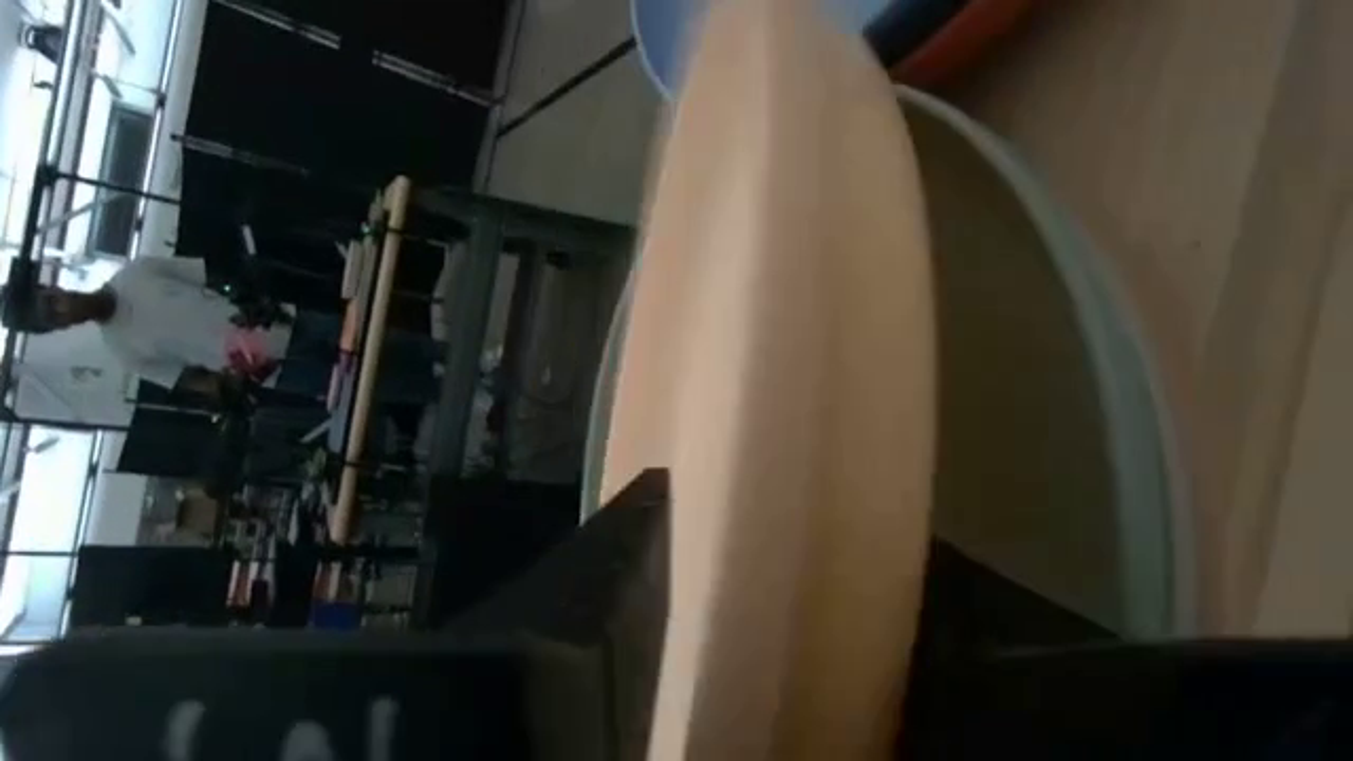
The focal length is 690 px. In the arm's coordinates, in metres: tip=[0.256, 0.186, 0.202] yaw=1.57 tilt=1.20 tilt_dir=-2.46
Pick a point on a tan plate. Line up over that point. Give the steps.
Tan plate: pixel (793, 381)
Where the gripper would land: (1287, 606)
Gap right in the image ≈ 0.038 m (as if seen from straight overhead; perspective puts the point's pixel left of the landing spot)
Gap up in the image ≈ 0.001 m
Image right, in the arm's axes = (cos(yaw), sin(yaw)) = (cos(1.57), sin(1.57)) = (0.001, 1.000)
Image up, in the arm's axes = (-sin(yaw), cos(yaw)) = (-1.000, 0.001)
Move = gap right × image right + gap up × image up = 0.038 × (0.001, 1.000) + 0.001 × (-1.000, 0.001) = (-0.001, 0.038) m
Goal = tip + move = (0.256, 0.186) + (-0.001, 0.038) = (0.255, 0.224) m
Length of the move = √((-0.001)² + 0.038²) = 0.038 m
Lined up to begin with (within 0.02 m)? 0.038 ≥ 0.02, so no
